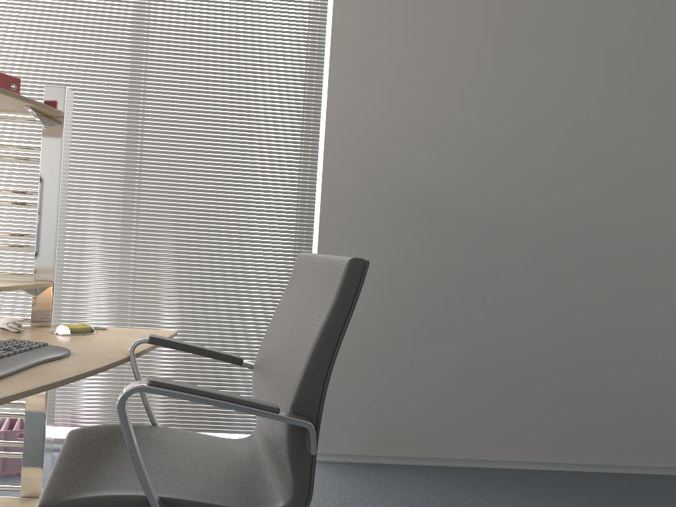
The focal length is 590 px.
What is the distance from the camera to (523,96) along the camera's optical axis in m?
3.01

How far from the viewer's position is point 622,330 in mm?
3057

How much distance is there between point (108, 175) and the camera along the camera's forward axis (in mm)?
2942

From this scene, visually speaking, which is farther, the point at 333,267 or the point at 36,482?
the point at 36,482

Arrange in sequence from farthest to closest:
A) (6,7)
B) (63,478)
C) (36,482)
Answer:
(6,7) > (36,482) > (63,478)

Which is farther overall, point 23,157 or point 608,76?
point 608,76

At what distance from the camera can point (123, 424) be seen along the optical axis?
1.11 meters

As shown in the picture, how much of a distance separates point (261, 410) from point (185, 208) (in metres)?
1.96

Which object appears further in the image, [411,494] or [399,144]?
[399,144]

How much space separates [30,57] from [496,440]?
120 inches

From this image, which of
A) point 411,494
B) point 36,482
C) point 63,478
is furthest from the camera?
point 411,494

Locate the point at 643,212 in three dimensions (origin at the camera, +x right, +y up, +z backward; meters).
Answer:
(1.60, 0.22, -3.06)

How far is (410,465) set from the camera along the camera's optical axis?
295 cm

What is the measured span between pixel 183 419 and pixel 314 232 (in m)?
1.16

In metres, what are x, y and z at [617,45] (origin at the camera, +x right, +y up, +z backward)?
(1.45, 1.08, -3.04)

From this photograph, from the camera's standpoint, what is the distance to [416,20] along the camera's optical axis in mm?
2967

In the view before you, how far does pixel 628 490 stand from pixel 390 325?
54.0 inches

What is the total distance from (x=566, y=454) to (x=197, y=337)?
78.7 inches

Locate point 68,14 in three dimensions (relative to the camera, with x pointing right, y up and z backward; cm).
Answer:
(-134, 119, -292)

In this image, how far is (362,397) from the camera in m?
2.97

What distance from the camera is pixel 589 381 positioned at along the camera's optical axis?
3048 millimetres

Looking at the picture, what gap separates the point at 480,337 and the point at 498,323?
0.11m

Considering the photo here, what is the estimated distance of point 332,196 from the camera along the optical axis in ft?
9.67
